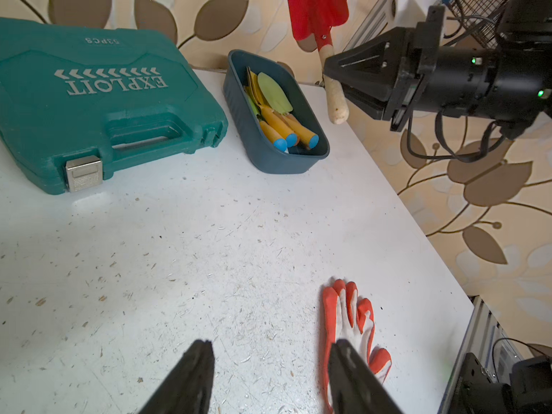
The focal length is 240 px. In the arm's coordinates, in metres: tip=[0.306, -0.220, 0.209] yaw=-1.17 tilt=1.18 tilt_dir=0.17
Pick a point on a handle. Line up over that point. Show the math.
Handle: pixel (336, 100)
Spot straight below the gripper: (171, 386)
Gap right in the image ≈ 0.081 m
Gap up in the image ≈ 0.244 m
Image right, in the arm's axes = (cos(yaw), sin(yaw)) = (cos(-1.17), sin(-1.17)) = (0.390, -0.921)
Image up, in the arm's axes = (-sin(yaw), cos(yaw)) = (0.921, 0.390)
Move = gap right × image right + gap up × image up = 0.081 × (0.390, -0.921) + 0.244 × (0.921, 0.390) = (0.256, 0.021) m
New position = tip + move = (0.306, -0.220) + (0.256, 0.021) = (0.562, -0.199) m
Length of the move = √(0.256² + 0.021²) = 0.257 m
Lined up before the move (within 0.02 m)? 0.257 ≥ 0.02, so no
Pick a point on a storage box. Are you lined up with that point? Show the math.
Storage box: pixel (264, 152)
Spot straight below the gripper: (171, 386)
Gap right in the image ≈ 0.064 m
Gap up in the image ≈ 0.301 m
Image right, in the arm's axes = (cos(yaw), sin(yaw)) = (cos(-1.17), sin(-1.17)) = (0.390, -0.921)
Image up, in the arm's axes = (-sin(yaw), cos(yaw)) = (0.921, 0.390)
Move = gap right × image right + gap up × image up = 0.064 × (0.390, -0.921) + 0.301 × (0.921, 0.390) = (0.302, 0.058) m
New position = tip + move = (0.306, -0.220) + (0.302, 0.058) = (0.608, -0.162) m
Length of the move = √(0.302² + 0.058²) = 0.308 m
Lined up (within 0.02 m)? 0.308 ≥ 0.02, so no
